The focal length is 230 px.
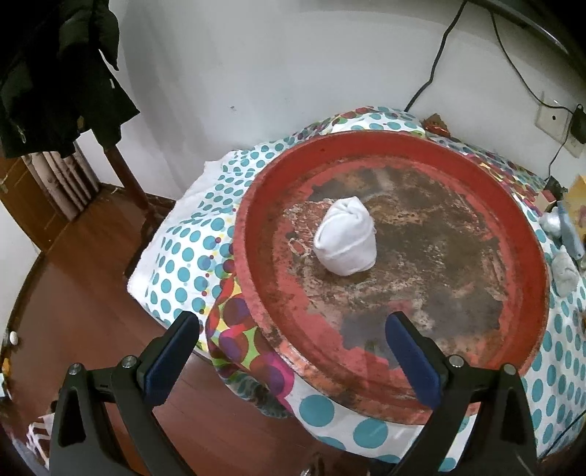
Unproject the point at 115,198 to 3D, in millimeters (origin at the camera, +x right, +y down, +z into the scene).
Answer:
(-1497, -421, 1445)

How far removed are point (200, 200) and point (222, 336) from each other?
0.422 metres

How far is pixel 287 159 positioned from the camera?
24.2 cm

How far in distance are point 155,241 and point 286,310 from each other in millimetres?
392

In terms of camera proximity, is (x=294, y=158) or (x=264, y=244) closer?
(x=264, y=244)

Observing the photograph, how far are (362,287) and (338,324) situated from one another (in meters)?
0.037

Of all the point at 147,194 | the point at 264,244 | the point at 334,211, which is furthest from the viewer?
the point at 147,194

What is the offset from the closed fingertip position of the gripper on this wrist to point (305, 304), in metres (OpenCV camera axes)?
(0.010, 0.009, 0.042)

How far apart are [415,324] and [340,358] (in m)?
0.065

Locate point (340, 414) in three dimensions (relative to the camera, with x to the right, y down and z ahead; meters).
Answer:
(0.033, 0.113, 0.119)

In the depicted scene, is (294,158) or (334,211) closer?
(334,211)

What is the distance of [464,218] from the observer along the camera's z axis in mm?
209

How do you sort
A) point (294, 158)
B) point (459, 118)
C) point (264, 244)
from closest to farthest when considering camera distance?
point (264, 244) → point (294, 158) → point (459, 118)

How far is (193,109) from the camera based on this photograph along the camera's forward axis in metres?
0.563

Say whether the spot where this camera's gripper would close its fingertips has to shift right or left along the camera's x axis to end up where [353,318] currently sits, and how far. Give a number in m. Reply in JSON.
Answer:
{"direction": "right", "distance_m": 0.047}

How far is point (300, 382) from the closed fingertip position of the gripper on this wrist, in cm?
5.9

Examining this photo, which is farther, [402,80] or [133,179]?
[133,179]

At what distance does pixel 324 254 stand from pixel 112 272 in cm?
134.1

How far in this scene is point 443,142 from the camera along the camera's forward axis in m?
0.307

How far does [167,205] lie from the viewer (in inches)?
43.99

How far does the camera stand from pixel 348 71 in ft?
1.125

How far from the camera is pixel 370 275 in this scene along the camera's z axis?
182 millimetres

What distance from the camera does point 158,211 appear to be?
886mm

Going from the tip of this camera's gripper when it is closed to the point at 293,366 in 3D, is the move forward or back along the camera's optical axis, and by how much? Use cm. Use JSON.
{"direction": "back", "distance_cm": 2.1}

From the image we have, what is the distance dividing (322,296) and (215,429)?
29.82 inches

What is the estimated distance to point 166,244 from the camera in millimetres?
389

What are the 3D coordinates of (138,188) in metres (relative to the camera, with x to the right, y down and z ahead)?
(-0.624, -0.243, 0.736)
